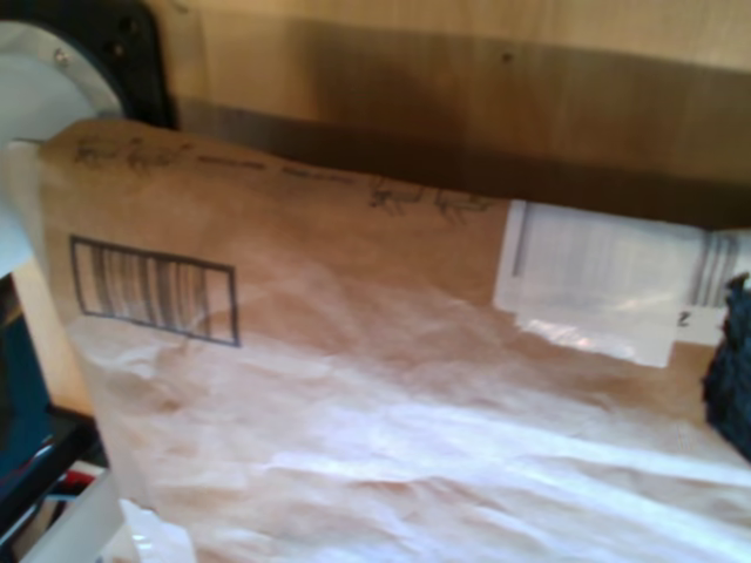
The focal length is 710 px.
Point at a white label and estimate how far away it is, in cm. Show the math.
Location: (599, 283)
Edge pixels: (612, 356), (630, 218)
Size in the image = sqrt((630 - 612)^2 + (356 - 218)^2) = 139 px
True size ≈ 4.5 cm
Depth = focal length * true size / size in the image = 710 * 4.5 / 139 = 23.0 cm
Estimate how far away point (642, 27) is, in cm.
26.9
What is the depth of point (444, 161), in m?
0.326
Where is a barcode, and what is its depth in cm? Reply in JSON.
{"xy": [154, 290], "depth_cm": 28.4}
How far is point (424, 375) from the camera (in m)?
0.262
